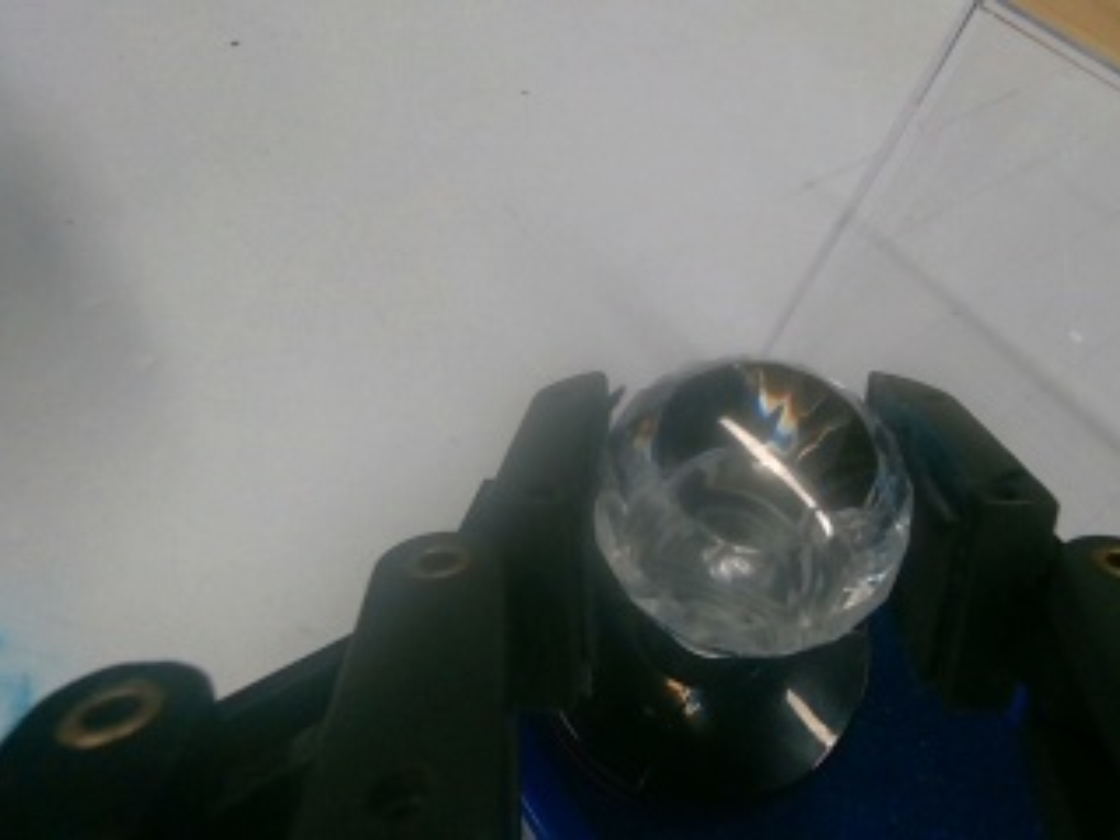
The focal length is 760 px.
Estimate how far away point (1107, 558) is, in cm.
7.1
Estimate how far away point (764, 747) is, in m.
0.099
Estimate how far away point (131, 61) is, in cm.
23.4
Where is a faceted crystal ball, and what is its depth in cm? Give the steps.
Position in the image: (754, 491)
Endpoints: (754, 362), (754, 656)
Span in the image = 656 - 362 = 294 px
Real span ≈ 3.4 cm
Depth = focal length · real span / span in the image = 760 · 3.4 / 294 = 8.8 cm
